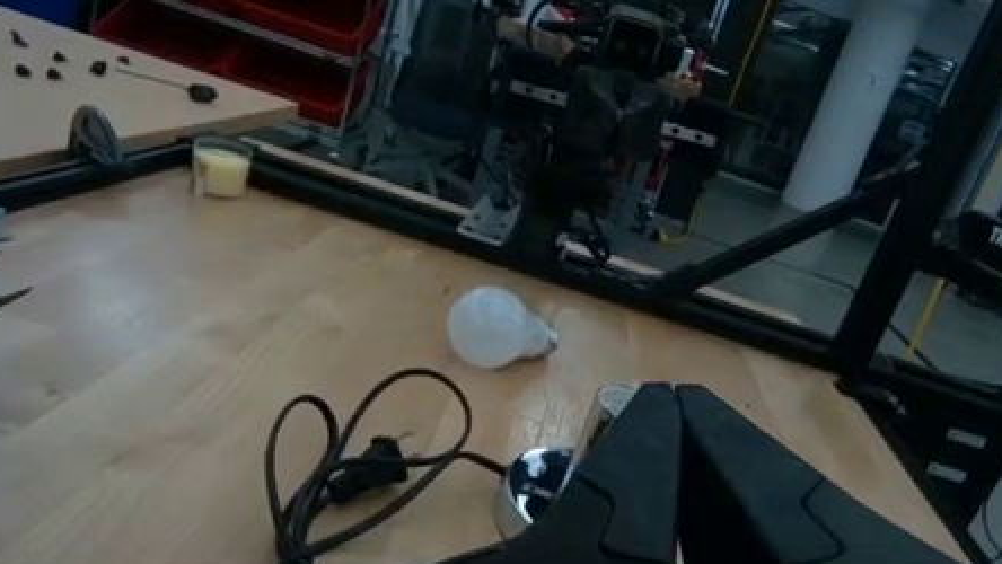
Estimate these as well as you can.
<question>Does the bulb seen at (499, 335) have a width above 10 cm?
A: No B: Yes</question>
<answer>A</answer>
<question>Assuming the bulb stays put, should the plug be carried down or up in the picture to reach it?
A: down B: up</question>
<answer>B</answer>
